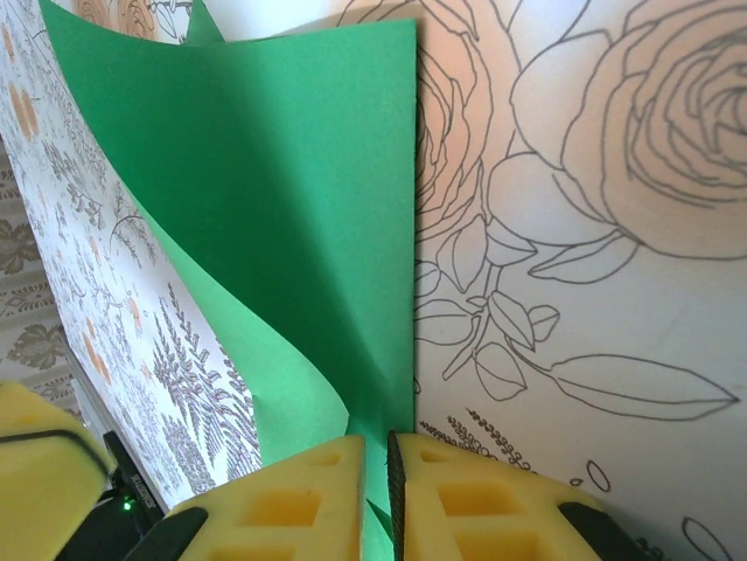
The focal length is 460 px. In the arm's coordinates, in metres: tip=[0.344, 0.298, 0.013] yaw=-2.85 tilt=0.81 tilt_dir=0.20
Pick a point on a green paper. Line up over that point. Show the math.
Green paper: pixel (263, 154)
Going straight down, the gripper lands at: (382, 454)
Gap right in the image ≈ -0.025 m
Gap up in the image ≈ 0.058 m
Image right, in the arm's axes = (cos(yaw), sin(yaw)) = (cos(-2.85), sin(-2.85)) = (-0.958, -0.287)
Image up, in the arm's axes = (-sin(yaw), cos(yaw)) = (0.287, -0.958)
Move = gap right × image right + gap up × image up = -0.025 × (-0.958, -0.287) + 0.058 × (0.287, -0.958) = (0.041, -0.048) m
Target = tip + move = (0.344, 0.298) + (0.041, -0.048) = (0.385, 0.250) m
Length of the move = √(0.041² + (-0.048)²) = 0.063 m
Lined up before the move (within 0.02 m)? 0.063 ≥ 0.02, so no
